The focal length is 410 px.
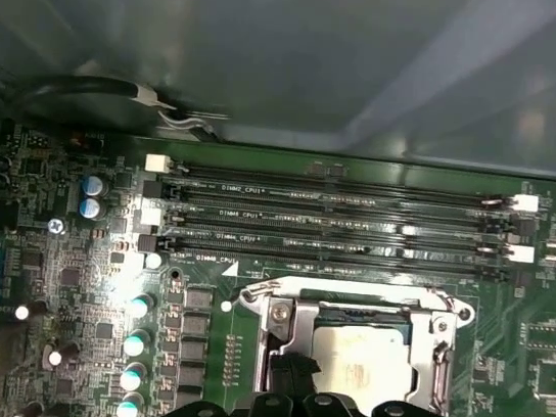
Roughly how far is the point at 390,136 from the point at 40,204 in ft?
0.462

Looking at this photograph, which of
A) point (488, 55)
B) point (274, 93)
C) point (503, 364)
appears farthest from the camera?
point (503, 364)

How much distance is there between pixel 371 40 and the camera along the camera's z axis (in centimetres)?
8.3

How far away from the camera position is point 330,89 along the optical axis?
4.41 inches

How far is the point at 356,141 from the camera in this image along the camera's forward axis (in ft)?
0.518

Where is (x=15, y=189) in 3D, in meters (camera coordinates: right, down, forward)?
(-0.108, -0.008, 0.162)

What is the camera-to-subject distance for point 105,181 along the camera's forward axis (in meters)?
0.166

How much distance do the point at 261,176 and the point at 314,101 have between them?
0.178ft

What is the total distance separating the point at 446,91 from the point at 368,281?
0.096 meters

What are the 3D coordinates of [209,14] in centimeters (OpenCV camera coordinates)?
(-1.4, -3.8, 7.9)

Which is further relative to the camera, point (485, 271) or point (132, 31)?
point (485, 271)

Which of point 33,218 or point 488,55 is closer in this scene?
point 488,55

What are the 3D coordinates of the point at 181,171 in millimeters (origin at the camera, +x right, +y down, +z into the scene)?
(-38, -15, 159)

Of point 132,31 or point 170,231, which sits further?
point 170,231

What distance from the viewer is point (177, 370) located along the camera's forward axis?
0.163m

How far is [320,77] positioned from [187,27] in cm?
3.6

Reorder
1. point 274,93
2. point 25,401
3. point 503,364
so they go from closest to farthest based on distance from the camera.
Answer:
point 274,93 → point 25,401 → point 503,364

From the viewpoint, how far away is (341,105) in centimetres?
12.4

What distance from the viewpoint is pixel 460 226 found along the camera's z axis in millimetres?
178

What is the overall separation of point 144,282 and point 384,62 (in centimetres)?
12.5

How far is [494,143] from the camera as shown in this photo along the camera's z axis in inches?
5.58

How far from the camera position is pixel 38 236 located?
162mm

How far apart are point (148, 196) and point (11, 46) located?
0.221 ft
